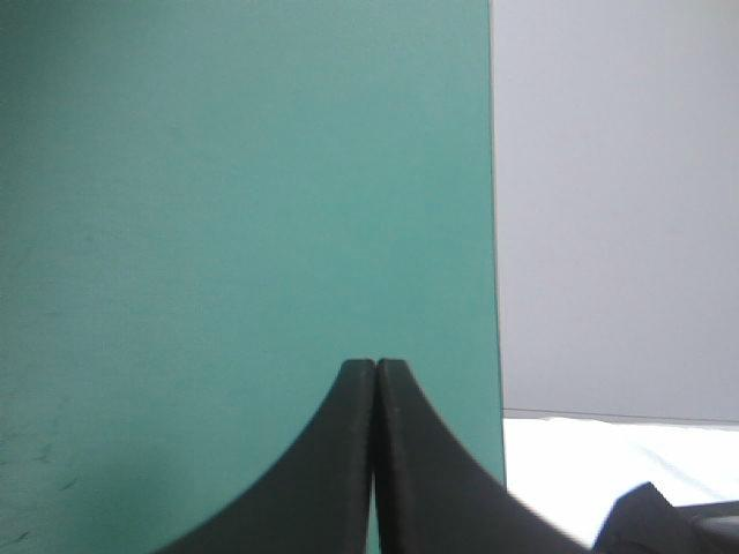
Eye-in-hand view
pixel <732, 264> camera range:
1.01 m.
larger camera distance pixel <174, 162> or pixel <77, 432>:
Pixel <174, 162>.
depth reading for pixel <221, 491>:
0.37 m.
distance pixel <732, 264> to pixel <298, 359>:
0.90 m.
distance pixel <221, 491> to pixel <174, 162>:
0.24 m.
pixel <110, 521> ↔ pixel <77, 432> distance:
0.06 m.
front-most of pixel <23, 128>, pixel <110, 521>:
Pixel <110, 521>.
